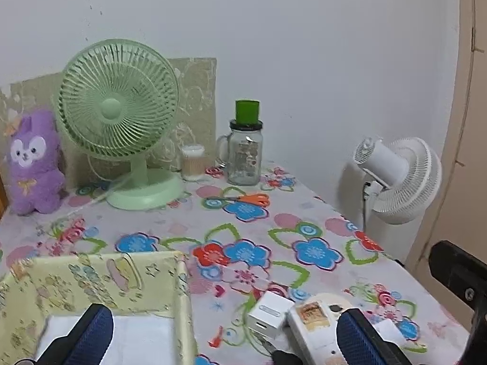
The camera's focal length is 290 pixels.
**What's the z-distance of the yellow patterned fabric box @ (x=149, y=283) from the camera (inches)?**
11.8 inches.

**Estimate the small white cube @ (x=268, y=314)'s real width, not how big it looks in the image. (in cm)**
4.0 centimetres.

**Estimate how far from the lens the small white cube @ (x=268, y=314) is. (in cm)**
31.6 centimetres.

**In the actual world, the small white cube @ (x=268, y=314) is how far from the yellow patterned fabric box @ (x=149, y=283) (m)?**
0.136 metres.

